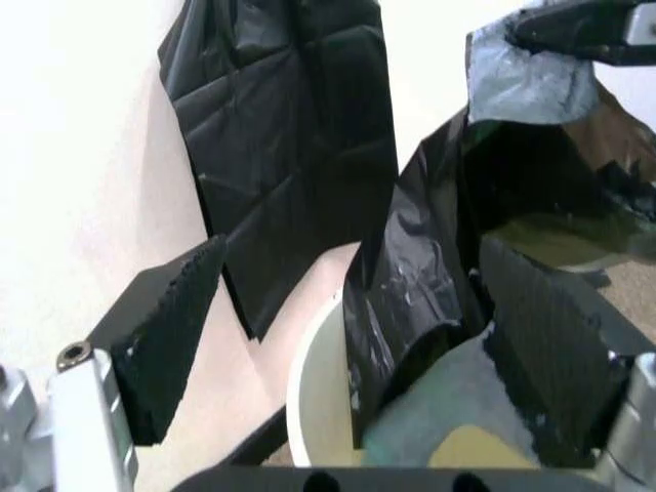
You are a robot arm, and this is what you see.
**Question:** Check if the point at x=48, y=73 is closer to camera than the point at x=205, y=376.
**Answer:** Yes

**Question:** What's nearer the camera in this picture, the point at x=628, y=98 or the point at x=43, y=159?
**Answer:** The point at x=43, y=159 is closer.

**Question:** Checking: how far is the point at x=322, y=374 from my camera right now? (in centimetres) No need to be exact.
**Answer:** About 33 cm from the camera.

